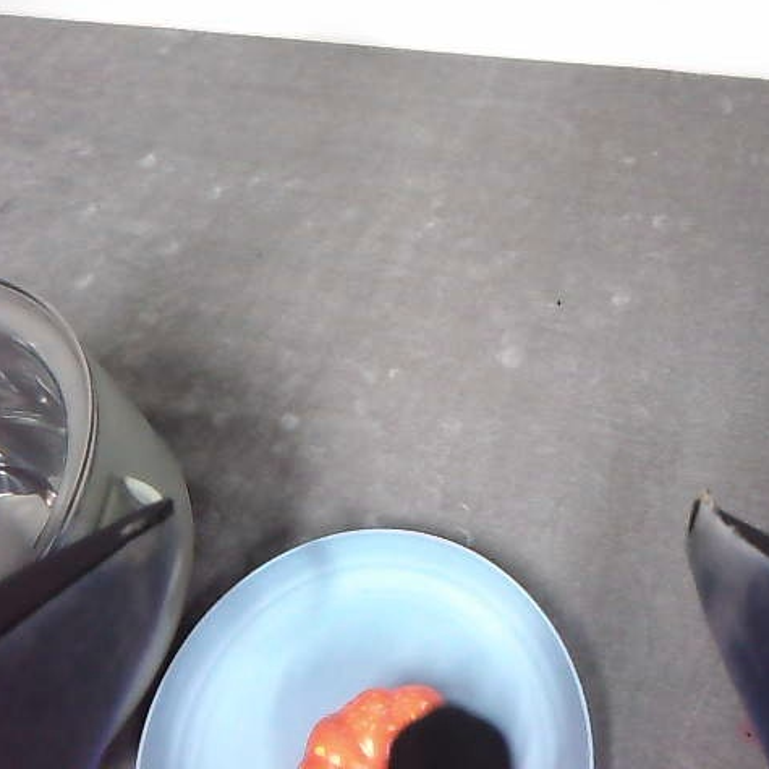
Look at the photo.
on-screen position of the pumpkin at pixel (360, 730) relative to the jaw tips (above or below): below
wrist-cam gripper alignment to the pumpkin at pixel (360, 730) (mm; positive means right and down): -30, 164
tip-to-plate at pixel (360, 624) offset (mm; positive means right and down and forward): -39, 179, 186
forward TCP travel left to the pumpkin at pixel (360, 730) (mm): 106
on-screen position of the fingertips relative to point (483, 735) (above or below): above
